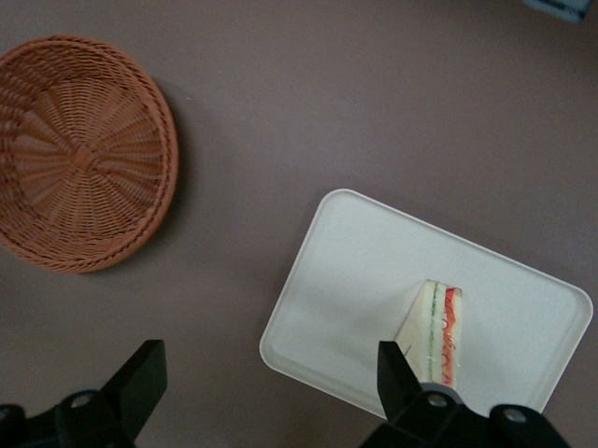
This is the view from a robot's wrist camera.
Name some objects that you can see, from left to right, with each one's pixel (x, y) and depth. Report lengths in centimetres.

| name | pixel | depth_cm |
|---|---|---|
| brown wicker basket | [89, 158] | 48.8 |
| white rectangular tray | [360, 267] | 48.2 |
| wrapped sandwich | [429, 338] | 41.4 |

